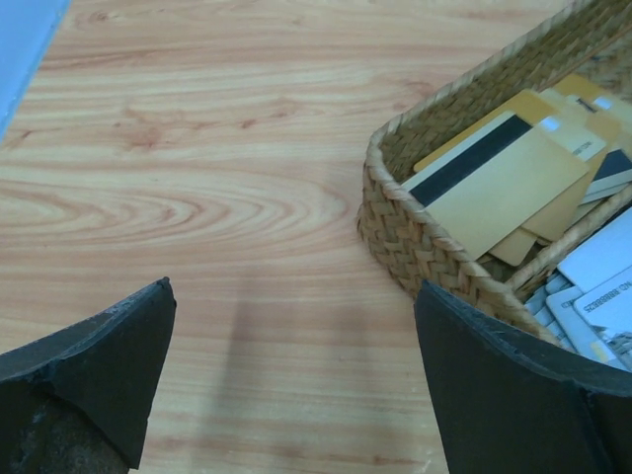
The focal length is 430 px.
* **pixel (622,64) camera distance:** 265 millimetres.
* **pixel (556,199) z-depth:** 212 millimetres.
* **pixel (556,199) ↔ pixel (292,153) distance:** 144 millimetres.
